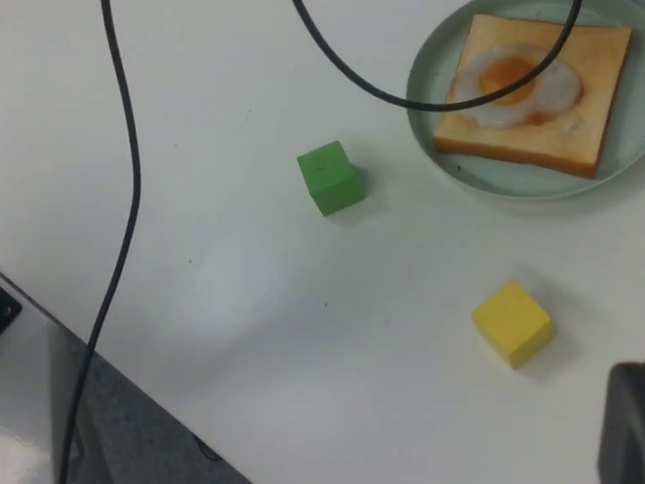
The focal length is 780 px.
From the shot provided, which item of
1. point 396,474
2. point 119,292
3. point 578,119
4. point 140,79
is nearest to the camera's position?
point 396,474

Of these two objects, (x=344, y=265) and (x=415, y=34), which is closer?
(x=344, y=265)

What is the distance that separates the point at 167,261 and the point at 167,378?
0.094 metres

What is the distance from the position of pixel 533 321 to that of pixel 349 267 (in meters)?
0.144

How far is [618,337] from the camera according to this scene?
19.19 inches

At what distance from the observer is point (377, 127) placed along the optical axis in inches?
23.85

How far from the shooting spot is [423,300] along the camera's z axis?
0.535m

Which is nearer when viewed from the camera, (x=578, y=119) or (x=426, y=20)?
(x=578, y=119)

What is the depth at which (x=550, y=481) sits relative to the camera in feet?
1.523

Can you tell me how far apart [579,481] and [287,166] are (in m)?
0.309

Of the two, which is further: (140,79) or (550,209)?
(140,79)

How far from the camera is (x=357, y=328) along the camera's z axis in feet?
1.772

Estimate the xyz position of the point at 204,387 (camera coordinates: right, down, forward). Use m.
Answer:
(-0.082, 0.102, 0.555)

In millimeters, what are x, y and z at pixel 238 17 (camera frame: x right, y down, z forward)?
(-74, -199, 698)

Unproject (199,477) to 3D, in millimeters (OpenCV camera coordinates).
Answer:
(-200, 385, 1297)

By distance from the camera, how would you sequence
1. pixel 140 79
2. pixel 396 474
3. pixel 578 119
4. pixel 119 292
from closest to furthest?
pixel 396 474 < pixel 578 119 < pixel 119 292 < pixel 140 79

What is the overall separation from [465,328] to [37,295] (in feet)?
1.115

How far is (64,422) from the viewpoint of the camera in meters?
0.585

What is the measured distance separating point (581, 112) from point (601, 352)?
0.166m

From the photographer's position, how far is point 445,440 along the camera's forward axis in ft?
1.613

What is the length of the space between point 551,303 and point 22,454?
0.382 meters

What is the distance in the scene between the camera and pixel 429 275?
1.775 feet

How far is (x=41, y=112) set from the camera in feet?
2.352
